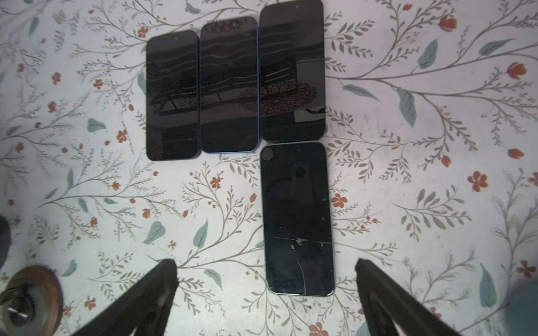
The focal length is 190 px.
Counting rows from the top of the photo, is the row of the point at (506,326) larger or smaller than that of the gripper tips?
Larger.

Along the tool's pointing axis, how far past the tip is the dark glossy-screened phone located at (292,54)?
17.8 cm.

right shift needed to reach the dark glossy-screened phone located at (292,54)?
Yes.

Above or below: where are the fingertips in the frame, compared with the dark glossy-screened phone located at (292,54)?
Below.

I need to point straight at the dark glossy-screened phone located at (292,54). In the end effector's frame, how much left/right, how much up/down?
Right by 2.7 cm, then up by 9.7 cm.

